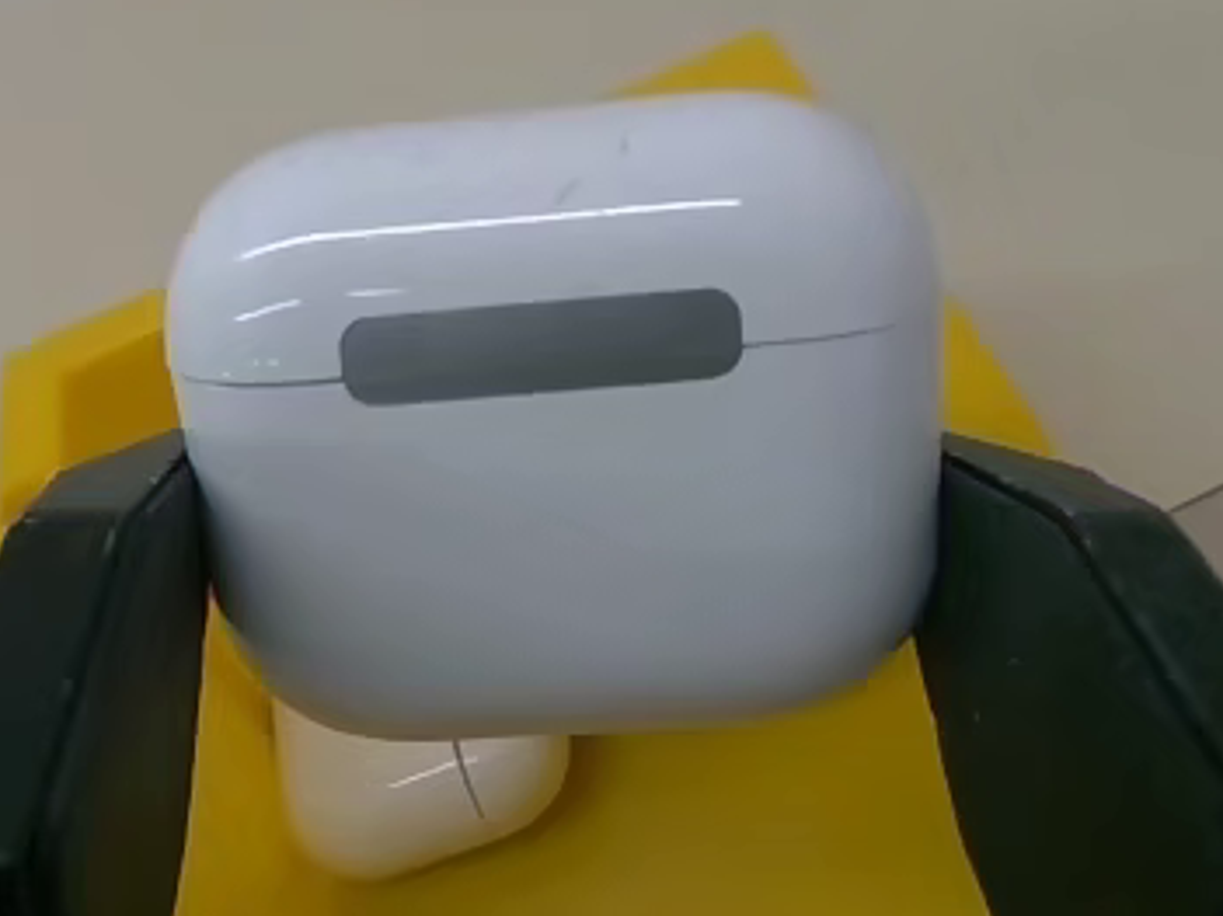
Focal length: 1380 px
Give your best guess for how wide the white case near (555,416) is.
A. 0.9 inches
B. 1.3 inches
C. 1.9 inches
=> C. 1.9 inches
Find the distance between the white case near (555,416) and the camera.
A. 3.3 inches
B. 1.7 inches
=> A. 3.3 inches
